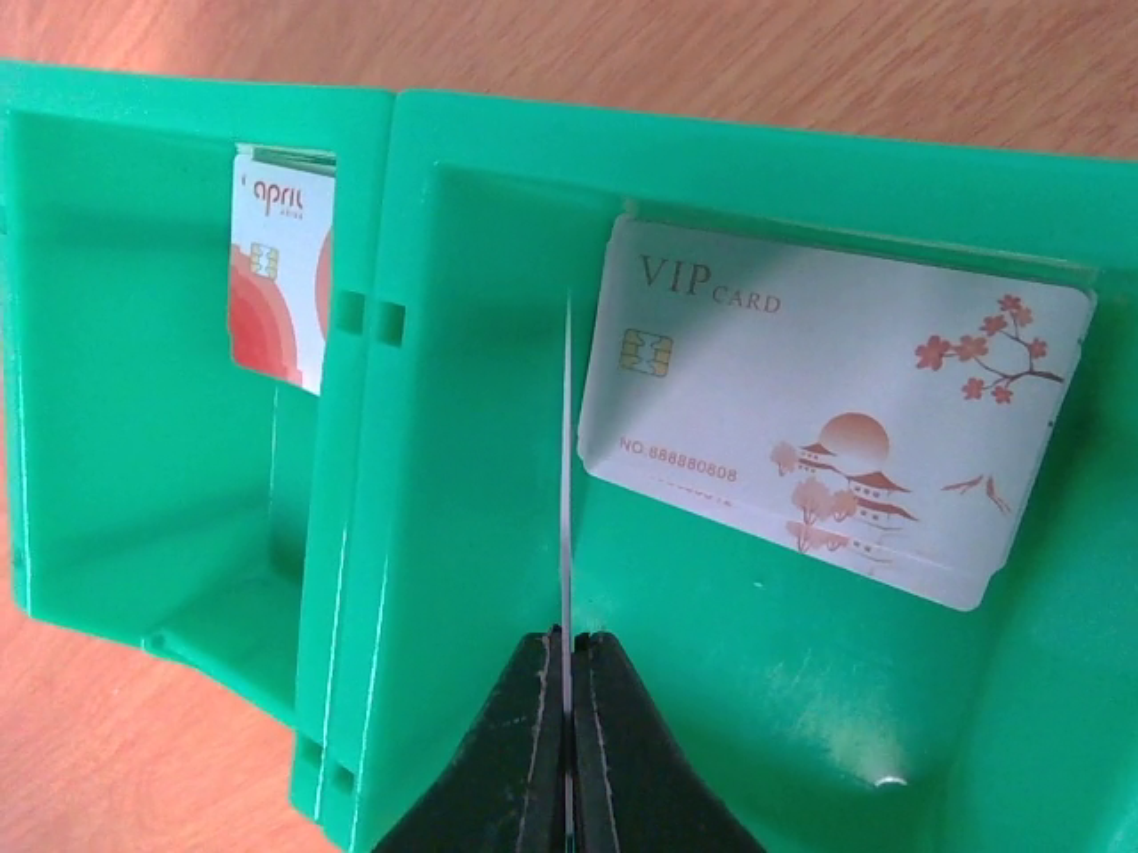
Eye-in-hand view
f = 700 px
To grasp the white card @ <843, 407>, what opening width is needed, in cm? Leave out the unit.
5.9

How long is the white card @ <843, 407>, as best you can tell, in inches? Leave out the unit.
3.5

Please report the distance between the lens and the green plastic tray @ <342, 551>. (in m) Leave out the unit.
0.124

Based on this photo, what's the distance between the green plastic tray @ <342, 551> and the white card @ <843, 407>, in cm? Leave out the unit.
9.8

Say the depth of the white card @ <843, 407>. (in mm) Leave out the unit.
135

